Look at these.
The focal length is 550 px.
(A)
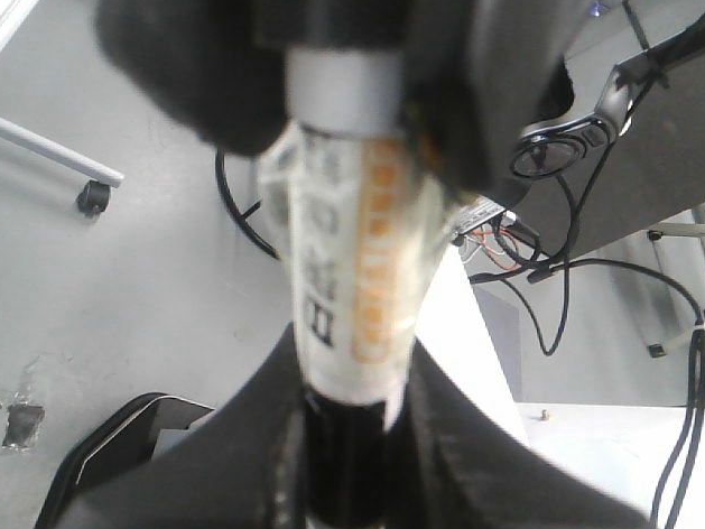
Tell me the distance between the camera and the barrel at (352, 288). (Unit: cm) 7.7cm
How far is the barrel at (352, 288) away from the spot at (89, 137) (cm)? 118.7cm
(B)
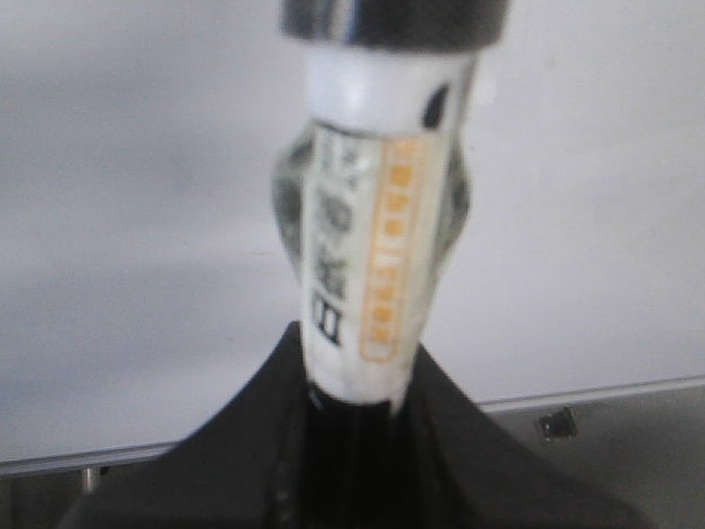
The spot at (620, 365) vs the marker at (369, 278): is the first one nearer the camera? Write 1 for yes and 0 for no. 0
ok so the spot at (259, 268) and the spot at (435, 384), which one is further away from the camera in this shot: The spot at (259, 268)
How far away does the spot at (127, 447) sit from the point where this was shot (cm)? 29.5cm
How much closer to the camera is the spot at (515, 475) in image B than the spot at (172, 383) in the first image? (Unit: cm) 94.6cm
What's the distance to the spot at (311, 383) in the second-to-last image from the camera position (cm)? 9.5cm
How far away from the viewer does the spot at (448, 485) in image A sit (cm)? 6.9cm
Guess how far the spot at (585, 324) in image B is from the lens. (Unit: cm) 27.9cm
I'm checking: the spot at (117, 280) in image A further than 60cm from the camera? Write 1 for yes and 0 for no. 1
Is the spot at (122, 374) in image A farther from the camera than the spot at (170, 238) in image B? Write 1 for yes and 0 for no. 1
